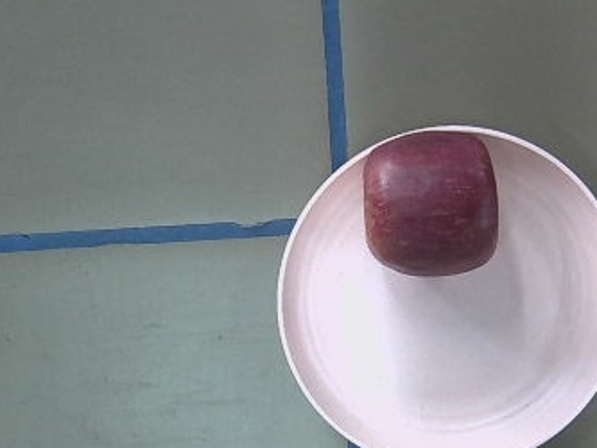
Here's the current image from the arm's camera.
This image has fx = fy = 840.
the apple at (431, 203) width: 0.067 metres
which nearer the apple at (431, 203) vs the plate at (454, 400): the apple
